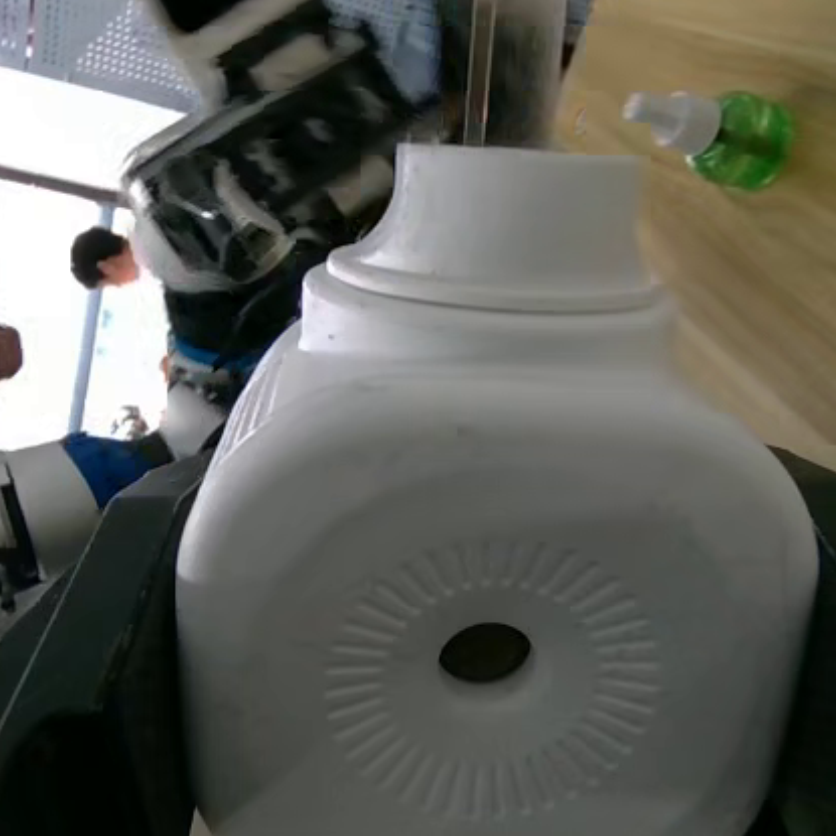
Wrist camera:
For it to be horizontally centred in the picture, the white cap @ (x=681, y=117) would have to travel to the left.
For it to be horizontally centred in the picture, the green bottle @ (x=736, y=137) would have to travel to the left.
